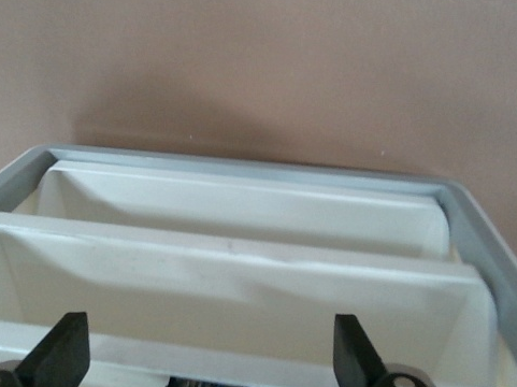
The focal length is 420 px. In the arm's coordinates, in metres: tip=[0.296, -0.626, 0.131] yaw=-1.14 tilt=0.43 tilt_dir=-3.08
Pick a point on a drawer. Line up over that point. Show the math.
Drawer: at (225, 277)
Where the gripper would land: (211, 337)
Gap right in the image ≈ -0.003 m
Gap up in the image ≈ -0.007 m (measured parallel to the ground, though from here the point appears above the landing spot)
Image right, in the arm's axes = (cos(yaw), sin(yaw)) = (cos(-1.14), sin(-1.14)) = (0.418, -0.909)
Image up, in the arm's axes = (-sin(yaw), cos(yaw)) = (0.909, 0.418)
Move = gap right × image right + gap up × image up = -0.003 × (0.418, -0.909) + (-0.007) × (0.909, 0.418) = (-0.008, 0.000) m
Target = tip + move = (0.296, -0.626) + (-0.008, 0.000) = (0.288, -0.626) m
Distance to move = √((-0.008)² + 0.000²) = 0.008 m
Lined up to begin with (within 0.02 m)? 0.008 < 0.02, so yes
